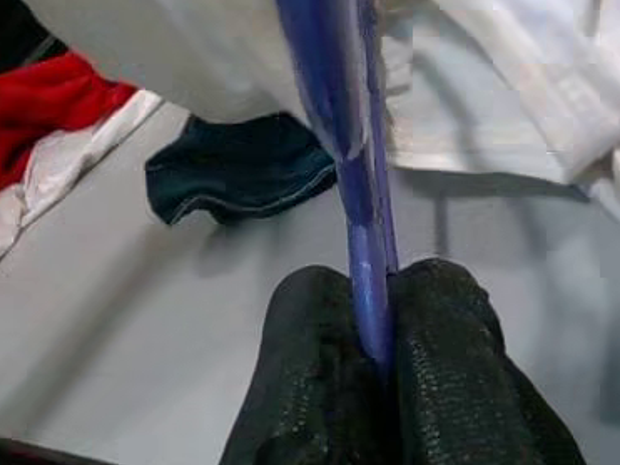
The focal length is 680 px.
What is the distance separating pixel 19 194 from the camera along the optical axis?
0.640 m

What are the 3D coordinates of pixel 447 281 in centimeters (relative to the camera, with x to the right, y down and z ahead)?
(1.7, 0.6, 8.1)

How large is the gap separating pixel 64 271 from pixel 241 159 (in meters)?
0.199

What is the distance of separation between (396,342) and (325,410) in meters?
0.014

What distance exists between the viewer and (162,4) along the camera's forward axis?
230 mm

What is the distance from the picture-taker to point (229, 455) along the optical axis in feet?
0.211

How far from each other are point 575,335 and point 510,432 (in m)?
0.153

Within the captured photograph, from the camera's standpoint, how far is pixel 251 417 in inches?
2.60

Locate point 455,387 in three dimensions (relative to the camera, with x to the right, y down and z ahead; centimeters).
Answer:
(1.4, 1.5, 6.4)

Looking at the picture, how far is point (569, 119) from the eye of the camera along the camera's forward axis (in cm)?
20.3

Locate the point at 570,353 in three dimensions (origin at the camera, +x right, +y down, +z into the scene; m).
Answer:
(0.077, 0.035, 0.196)

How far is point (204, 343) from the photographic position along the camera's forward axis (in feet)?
1.055

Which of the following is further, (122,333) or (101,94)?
(101,94)

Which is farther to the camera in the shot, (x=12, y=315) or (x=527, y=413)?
(x=12, y=315)

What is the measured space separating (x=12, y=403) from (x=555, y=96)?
0.333 metres

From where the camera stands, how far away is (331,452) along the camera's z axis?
61mm

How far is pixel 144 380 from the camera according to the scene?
32.8cm

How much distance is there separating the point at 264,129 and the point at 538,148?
15.1 centimetres

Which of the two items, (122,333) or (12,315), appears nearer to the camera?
(122,333)

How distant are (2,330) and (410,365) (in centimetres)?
46.3

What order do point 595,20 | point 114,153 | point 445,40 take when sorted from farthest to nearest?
1. point 114,153
2. point 445,40
3. point 595,20

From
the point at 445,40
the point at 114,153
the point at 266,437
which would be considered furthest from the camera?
the point at 114,153

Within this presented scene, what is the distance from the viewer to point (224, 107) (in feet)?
0.902
